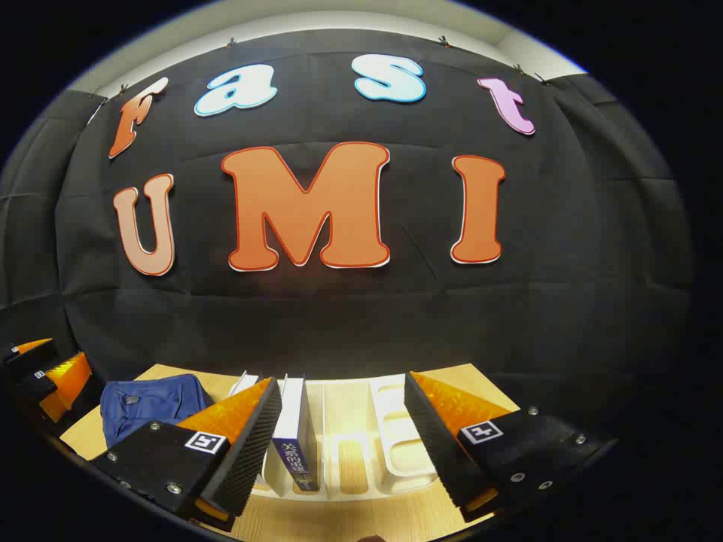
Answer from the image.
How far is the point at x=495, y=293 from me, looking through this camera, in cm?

About 61.4 cm.

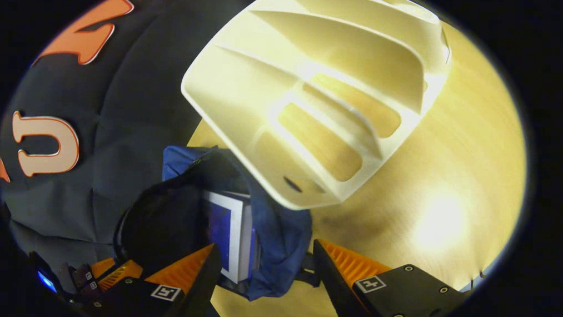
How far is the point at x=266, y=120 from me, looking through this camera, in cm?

About 29.0 cm.

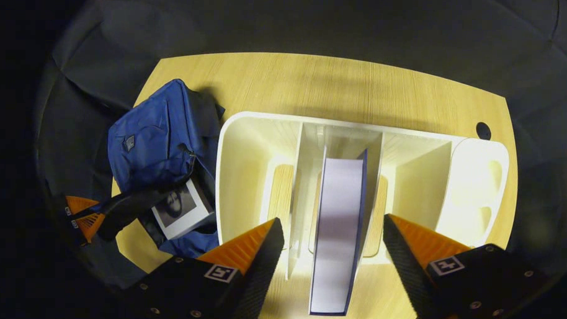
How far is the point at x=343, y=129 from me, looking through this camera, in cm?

About 18.2 cm.

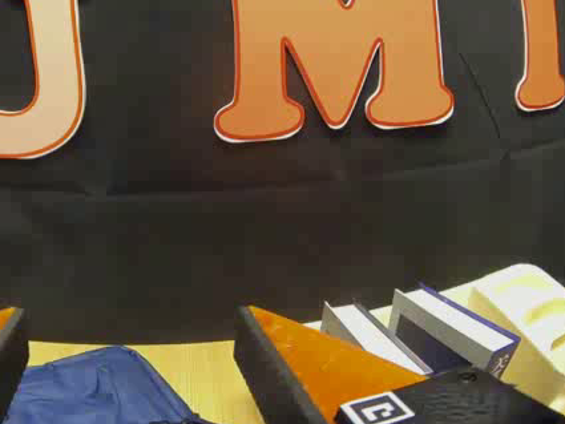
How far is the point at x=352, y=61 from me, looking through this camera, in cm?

About 55.6 cm.

